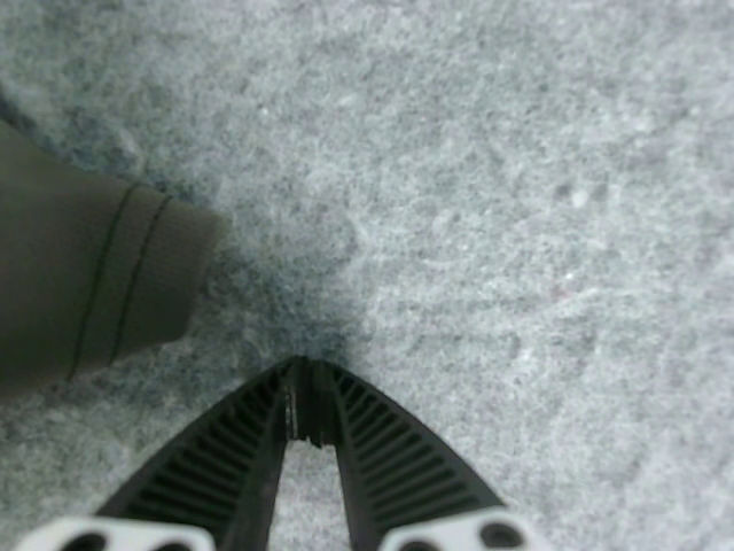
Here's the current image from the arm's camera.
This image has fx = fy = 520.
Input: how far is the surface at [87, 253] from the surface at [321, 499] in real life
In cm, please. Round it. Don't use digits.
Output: Eight centimetres
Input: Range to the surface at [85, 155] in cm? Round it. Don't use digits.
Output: Twelve centimetres
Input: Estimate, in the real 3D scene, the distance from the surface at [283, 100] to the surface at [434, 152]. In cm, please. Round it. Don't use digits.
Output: Four centimetres
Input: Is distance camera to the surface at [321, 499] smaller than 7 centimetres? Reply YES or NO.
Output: NO
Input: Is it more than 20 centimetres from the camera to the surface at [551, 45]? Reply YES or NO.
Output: NO
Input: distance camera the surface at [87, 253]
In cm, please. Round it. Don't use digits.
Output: Twelve centimetres
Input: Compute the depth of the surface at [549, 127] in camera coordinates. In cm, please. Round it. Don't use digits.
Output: Twelve centimetres
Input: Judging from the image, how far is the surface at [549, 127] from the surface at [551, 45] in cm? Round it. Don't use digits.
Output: Two centimetres
